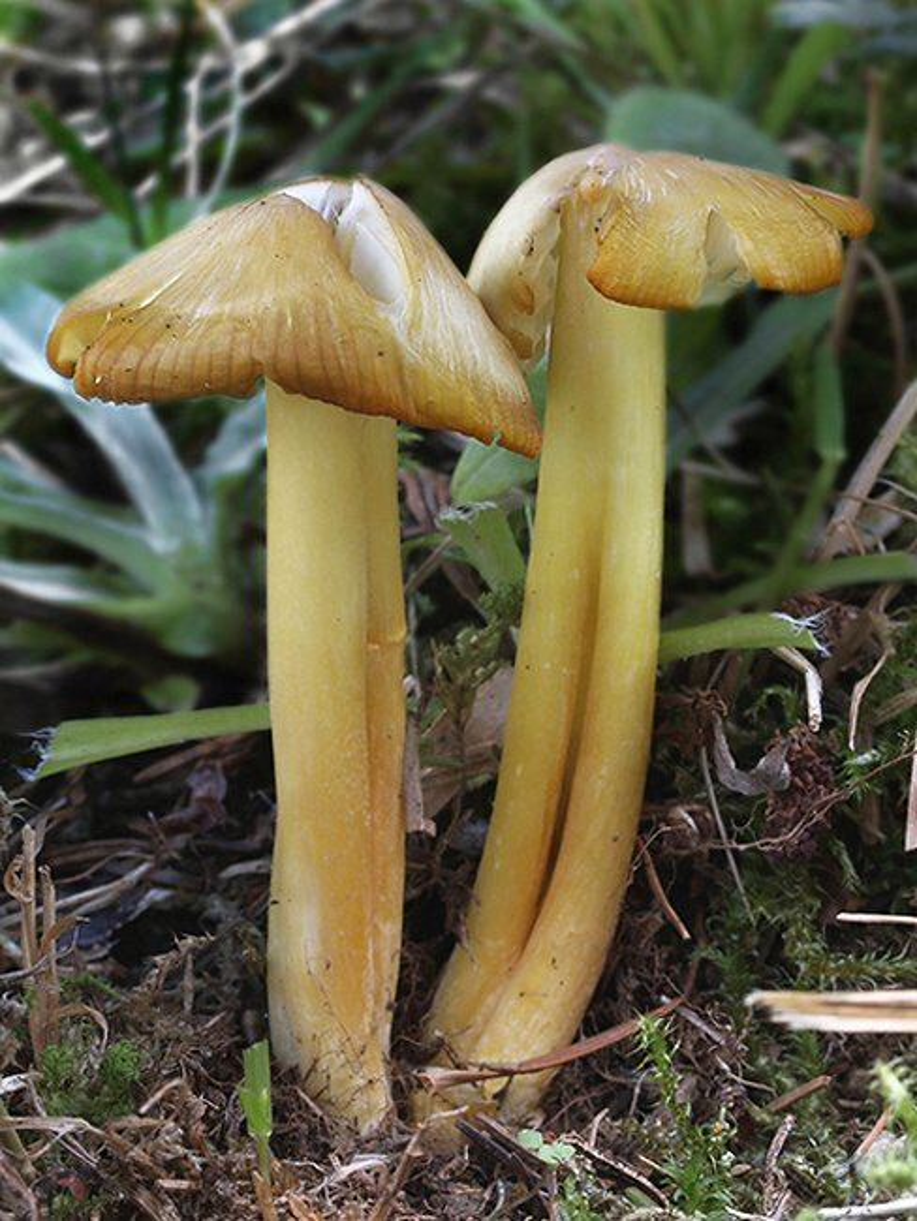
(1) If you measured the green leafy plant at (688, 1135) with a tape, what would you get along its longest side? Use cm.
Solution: About 1.9 cm.
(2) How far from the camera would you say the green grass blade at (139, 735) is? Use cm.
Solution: Maybe 17.1 cm.
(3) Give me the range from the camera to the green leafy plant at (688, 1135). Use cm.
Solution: The camera is 15.4 cm from the green leafy plant at (688, 1135).
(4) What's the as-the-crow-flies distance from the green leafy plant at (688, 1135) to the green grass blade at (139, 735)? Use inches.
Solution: Close to 2.6 in.
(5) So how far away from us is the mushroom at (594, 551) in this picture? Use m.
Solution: Close to 0.171 m.
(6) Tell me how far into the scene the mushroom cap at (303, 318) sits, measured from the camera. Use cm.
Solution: Depth: 14.4 cm.
